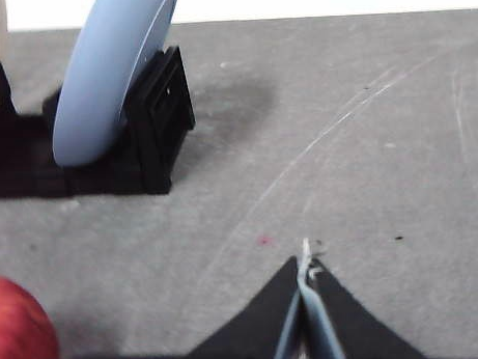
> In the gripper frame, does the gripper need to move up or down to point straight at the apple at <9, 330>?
Down
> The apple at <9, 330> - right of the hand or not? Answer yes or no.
No
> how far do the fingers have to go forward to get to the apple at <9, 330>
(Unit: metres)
0.043 m
